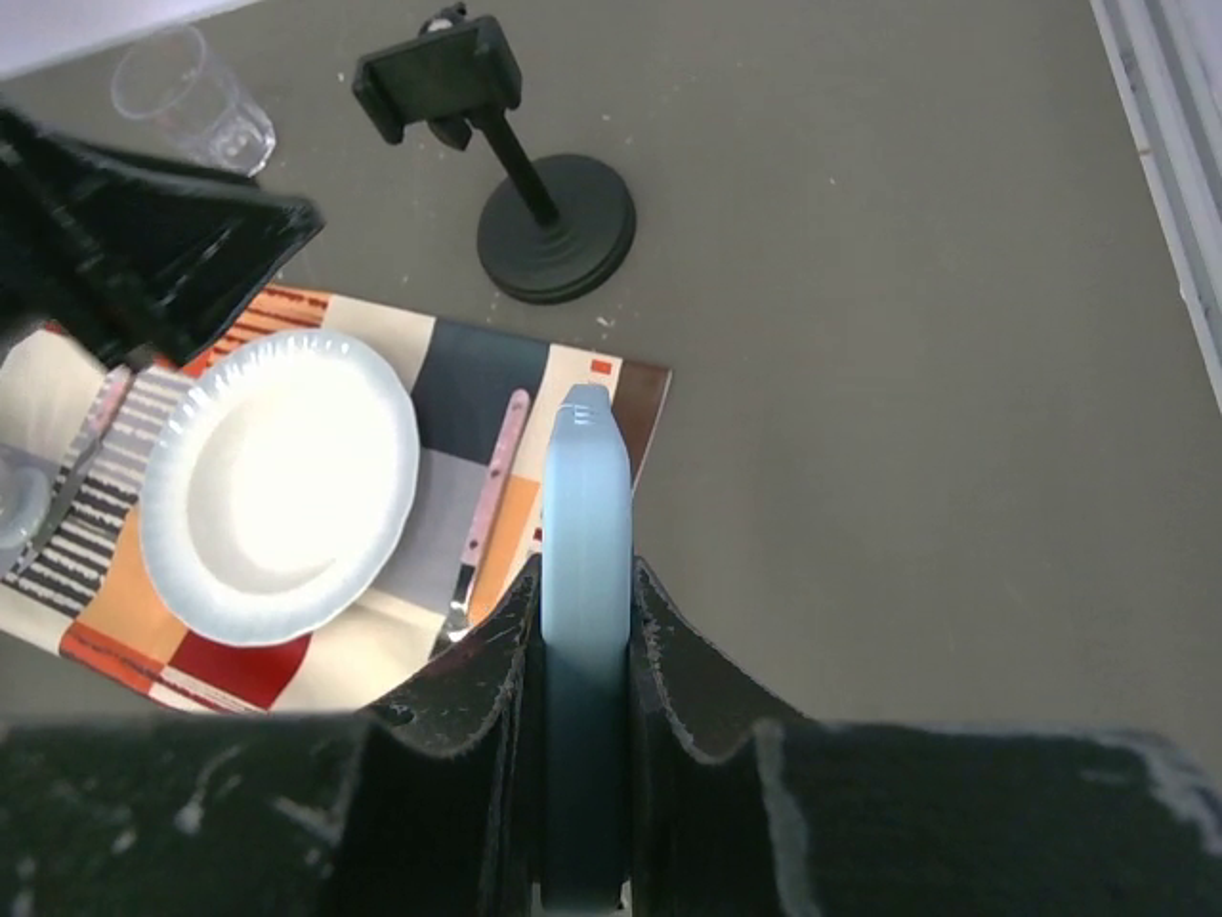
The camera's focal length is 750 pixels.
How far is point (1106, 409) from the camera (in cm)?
39.7
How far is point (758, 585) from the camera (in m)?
0.419
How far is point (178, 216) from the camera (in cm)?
26.3
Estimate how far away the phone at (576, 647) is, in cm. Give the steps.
Actual size ≈ 1.1 cm
Edges: (542, 647), (626, 649)
Apparent size = √((626 - 542)² + (649 - 647)²) = 84 px
Depth = focal length × actual size / apparent size = 750 × 1.1 / 84 = 9.8 cm
